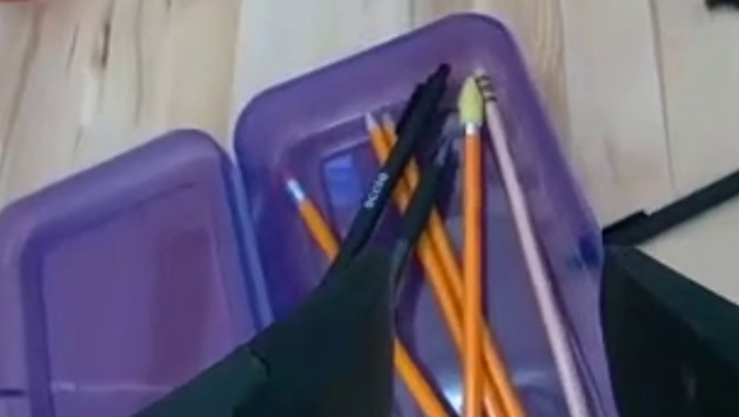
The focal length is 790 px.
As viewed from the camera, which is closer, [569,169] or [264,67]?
[569,169]

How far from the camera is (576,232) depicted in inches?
13.57

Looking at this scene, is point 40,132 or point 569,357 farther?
point 40,132

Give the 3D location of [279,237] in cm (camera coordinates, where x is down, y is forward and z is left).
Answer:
(1.3, 38.2, 4.2)

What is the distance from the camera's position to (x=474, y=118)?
1.213ft

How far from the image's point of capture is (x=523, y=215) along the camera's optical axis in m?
0.355

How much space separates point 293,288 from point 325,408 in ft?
1.019

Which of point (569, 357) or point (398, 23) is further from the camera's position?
point (398, 23)

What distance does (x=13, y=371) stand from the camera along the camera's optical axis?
0.394 metres

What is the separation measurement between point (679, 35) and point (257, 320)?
0.242 metres

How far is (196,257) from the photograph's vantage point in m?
0.395

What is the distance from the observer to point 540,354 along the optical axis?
339 mm

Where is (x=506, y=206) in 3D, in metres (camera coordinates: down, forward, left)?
(-0.001, 0.363, -0.064)

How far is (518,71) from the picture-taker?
1.207 ft

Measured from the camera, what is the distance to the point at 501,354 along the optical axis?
0.344 m

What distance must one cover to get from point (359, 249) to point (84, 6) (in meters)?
0.237

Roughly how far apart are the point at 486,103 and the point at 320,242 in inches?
4.05

